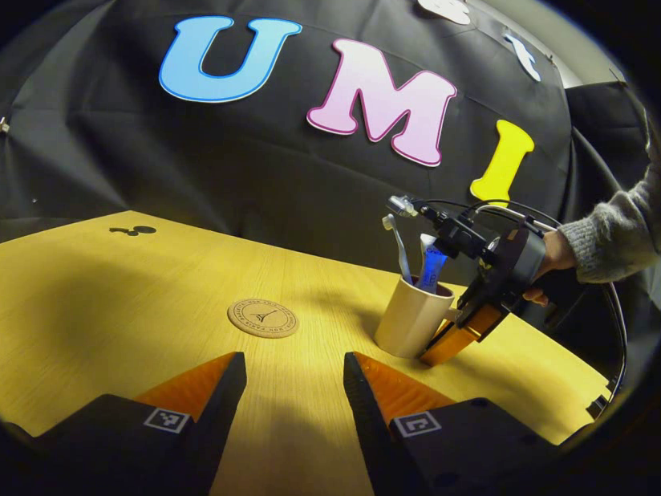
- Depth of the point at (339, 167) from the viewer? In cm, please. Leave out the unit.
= 57.5
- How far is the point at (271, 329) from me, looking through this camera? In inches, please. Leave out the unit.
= 11.3
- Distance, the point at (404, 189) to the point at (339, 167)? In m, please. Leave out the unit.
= 0.178
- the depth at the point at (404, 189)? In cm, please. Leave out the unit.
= 61.8
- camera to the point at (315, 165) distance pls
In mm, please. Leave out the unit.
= 566
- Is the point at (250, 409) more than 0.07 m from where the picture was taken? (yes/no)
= yes
